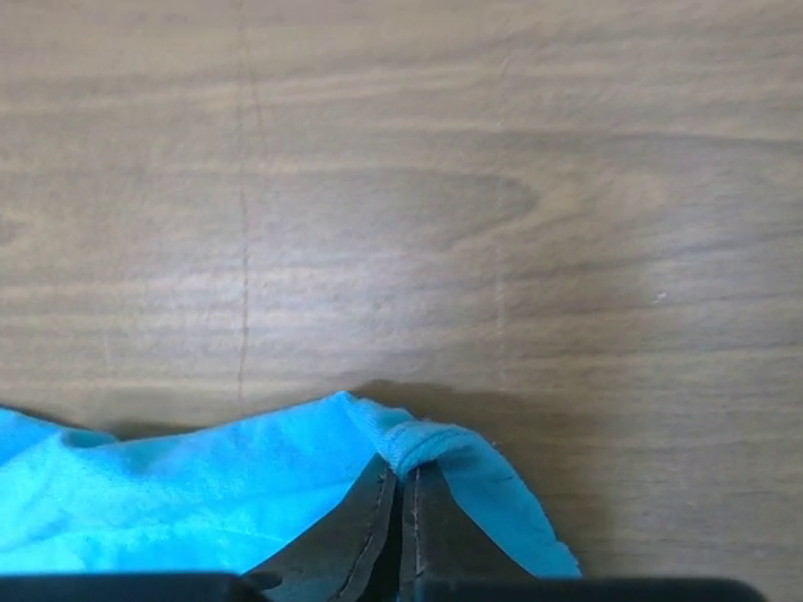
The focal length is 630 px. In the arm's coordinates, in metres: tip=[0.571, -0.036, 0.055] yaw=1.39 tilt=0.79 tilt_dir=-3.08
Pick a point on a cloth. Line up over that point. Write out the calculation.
Cloth: pixel (22, 495)
Where the gripper would land: (424, 447)
Offset right in the picture ≈ -0.126 m
Offset up in the picture ≈ -0.018 m
Picture right, in the arm's axes = (cos(yaw), sin(yaw)) = (cos(1.39), sin(1.39)) = (0.180, 0.984)
Picture up, in the arm's axes = (-sin(yaw), cos(yaw)) = (-0.984, 0.180)
Move = offset right × picture right + offset up × picture up = -0.126 × (0.180, 0.984) + (-0.018) × (-0.984, 0.180) = (-0.005, -0.127) m
Goal = tip + move = (0.571, -0.036) + (-0.005, -0.127) = (0.566, -0.163) m
Distance to move = √((-0.005)² + (-0.127)²) = 0.127 m
Lined up to begin with (within 0.02 m)? 0.127 ≥ 0.02, so no
